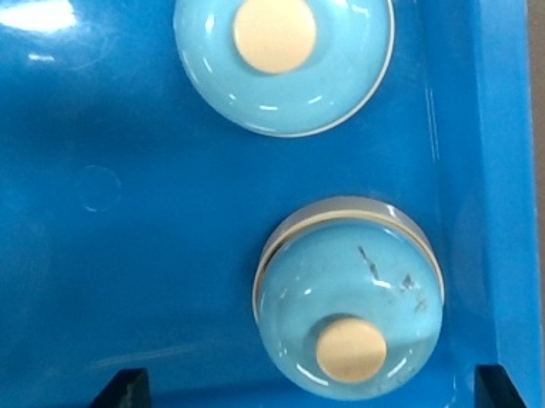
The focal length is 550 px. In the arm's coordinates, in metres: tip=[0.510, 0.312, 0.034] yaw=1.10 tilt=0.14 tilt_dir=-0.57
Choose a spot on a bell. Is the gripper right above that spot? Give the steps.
Bell: at (348, 317)
Where the gripper would land: (312, 377)
Gap right in the image ≈ 0.011 m
Gap up in the image ≈ 0.022 m
Image right, in the arm's axes = (cos(yaw), sin(yaw)) = (cos(1.10), sin(1.10)) = (0.454, 0.891)
Image up, in the arm's axes = (-sin(yaw), cos(yaw)) = (-0.891, 0.454)
Move = gap right · image right + gap up · image up = 0.011 · (0.454, 0.891) + 0.022 · (-0.891, 0.454) = (-0.015, 0.020) m
Target = tip + move = (0.510, 0.312) + (-0.015, 0.020) = (0.495, 0.332) m
Length of the move = √((-0.015)² + 0.020²) = 0.025 m
Lined up (within 0.02 m)? 0.025 ≥ 0.02, so no
